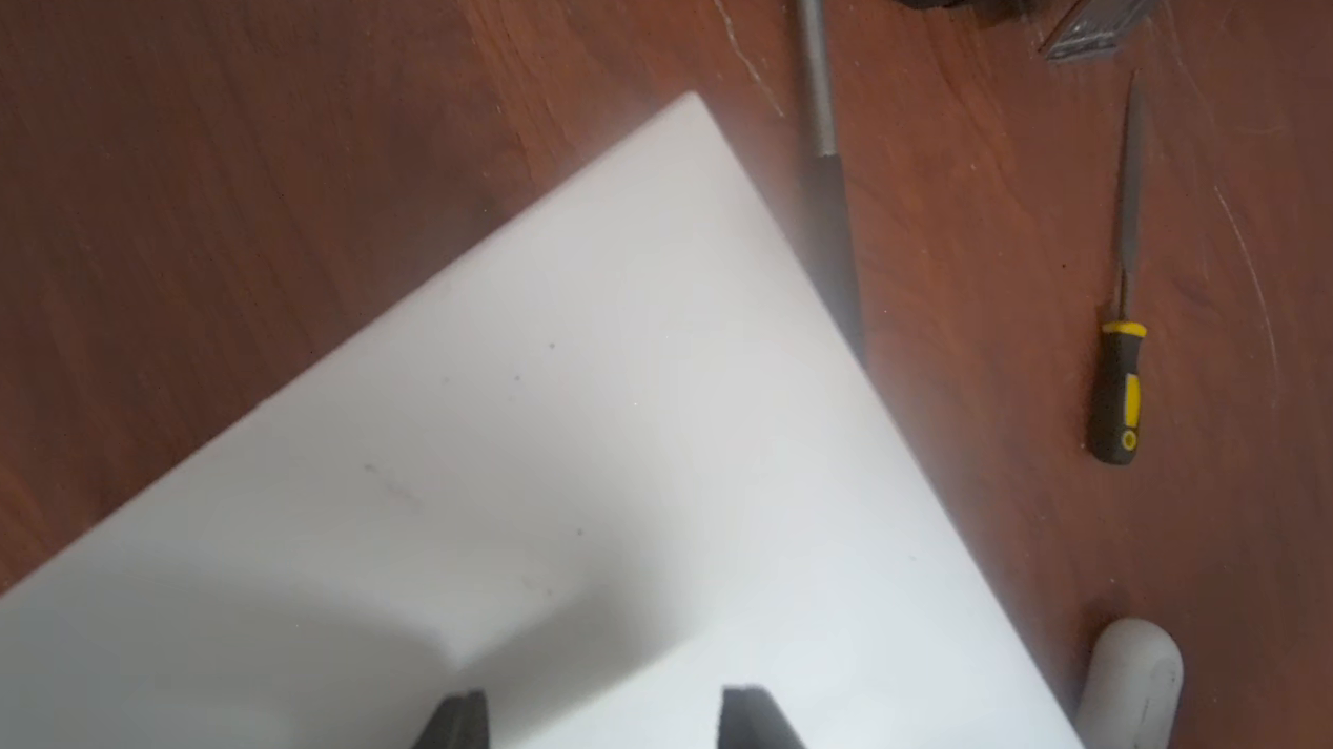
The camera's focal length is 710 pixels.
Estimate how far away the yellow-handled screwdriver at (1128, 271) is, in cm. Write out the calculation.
True span ≈ 15.4 cm
Edges: (1111, 463), (1142, 116)
Span in the image = sqrt((1142 - 1111)^2 + (463 - 116)^2) = 348 px
Distance = focal length * true span / span in the image = 710 * 15.4 / 348 = 31.4 cm
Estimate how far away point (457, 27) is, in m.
0.23
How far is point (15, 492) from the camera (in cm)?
19.7
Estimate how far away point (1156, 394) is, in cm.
33.9
